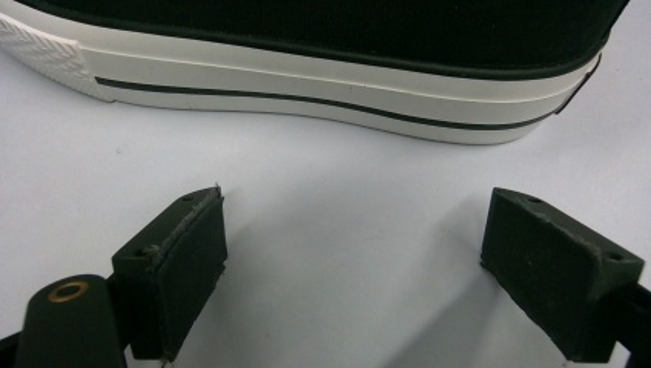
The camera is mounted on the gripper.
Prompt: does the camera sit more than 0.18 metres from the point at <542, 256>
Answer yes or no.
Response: no

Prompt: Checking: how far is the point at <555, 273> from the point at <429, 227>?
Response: Somewhere around 0.052 metres.

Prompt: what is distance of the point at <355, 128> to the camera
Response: About 0.142 metres from the camera.

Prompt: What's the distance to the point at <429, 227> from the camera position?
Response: 0.122 metres from the camera.

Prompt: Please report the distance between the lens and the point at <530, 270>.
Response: Looks like 0.078 metres.

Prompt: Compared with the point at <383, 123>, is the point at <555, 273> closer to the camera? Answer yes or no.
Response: yes

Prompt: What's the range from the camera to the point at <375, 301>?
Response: Estimated at 0.112 metres.

